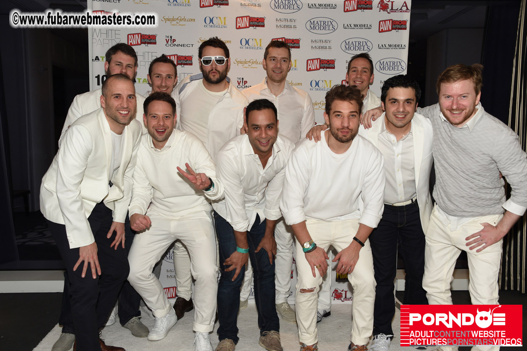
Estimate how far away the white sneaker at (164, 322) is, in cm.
315.0
